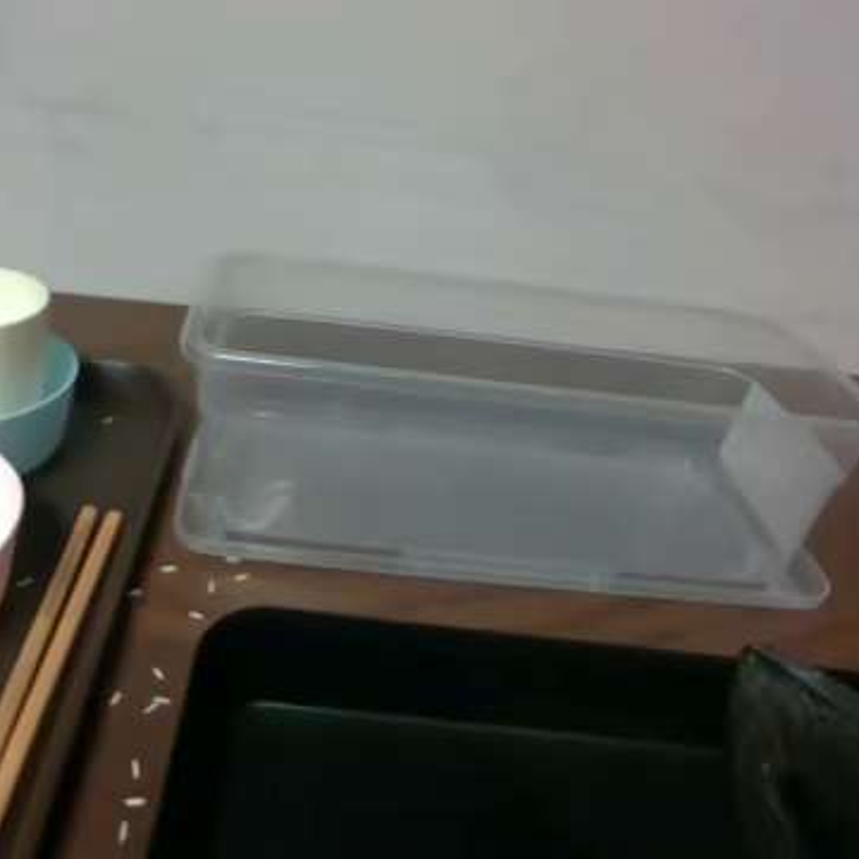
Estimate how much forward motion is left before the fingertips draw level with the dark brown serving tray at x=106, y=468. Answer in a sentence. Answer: Looking down the gripper's axis, the fingertips are behind the dark brown serving tray at x=106, y=468 by 0.287m.
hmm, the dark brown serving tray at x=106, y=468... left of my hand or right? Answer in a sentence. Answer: Horizontally, the dark brown serving tray at x=106, y=468 is offset from the gripper to the left.
